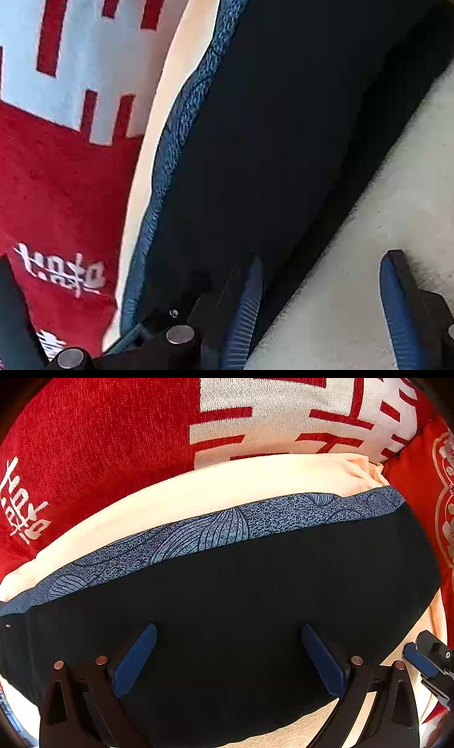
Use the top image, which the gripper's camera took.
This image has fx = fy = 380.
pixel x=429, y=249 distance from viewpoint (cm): 10
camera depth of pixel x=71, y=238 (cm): 44
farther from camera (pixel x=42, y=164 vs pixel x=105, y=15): pixel x=42, y=164
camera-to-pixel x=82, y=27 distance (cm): 27
